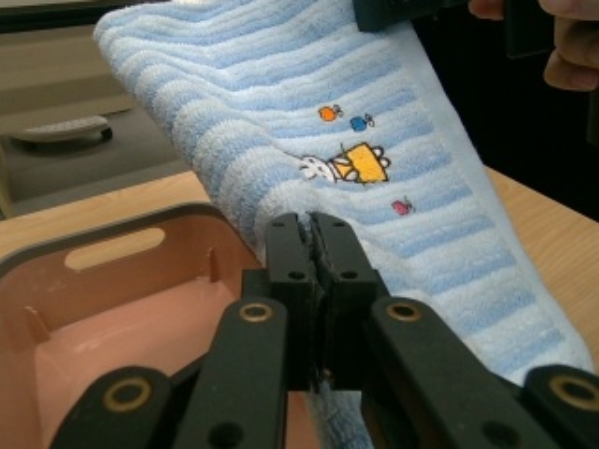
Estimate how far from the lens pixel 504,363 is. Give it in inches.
6.6 in
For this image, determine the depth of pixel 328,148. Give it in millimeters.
181 mm
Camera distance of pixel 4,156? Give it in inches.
65.0 in
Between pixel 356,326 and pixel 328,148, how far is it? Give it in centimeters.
11.3 cm
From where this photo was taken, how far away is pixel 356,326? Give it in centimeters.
8.1 cm
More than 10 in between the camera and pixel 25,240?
yes
